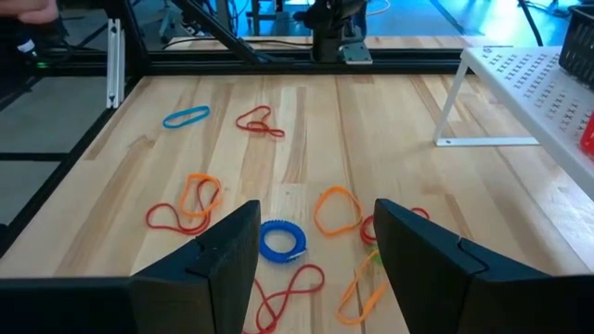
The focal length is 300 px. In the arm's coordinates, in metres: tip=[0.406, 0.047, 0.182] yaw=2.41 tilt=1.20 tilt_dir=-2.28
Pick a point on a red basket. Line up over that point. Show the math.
Red basket: at (587, 143)
Where the gripper would land: below the picture
Offset right in the picture: about 0.194 m
Offset up in the picture: about 0.101 m
Picture right, in the arm's axes = (cos(yaw), sin(yaw)) = (cos(2.41), sin(2.41)) = (-0.744, 0.668)
Picture up, in the arm's axes = (-sin(yaw), cos(yaw)) = (-0.668, -0.744)
Move = offset right * picture right + offset up * picture up = 0.194 * (-0.744, 0.668) + 0.101 * (-0.668, -0.744) = (-0.212, 0.054) m
Goal = tip + move = (0.406, 0.047) + (-0.212, 0.054) = (0.194, 0.101) m
Length of the move = sqrt((-0.212)^2 + 0.054^2) = 0.219 m
Lined up already (within 0.02 m)? 0.219 >= 0.02, so no
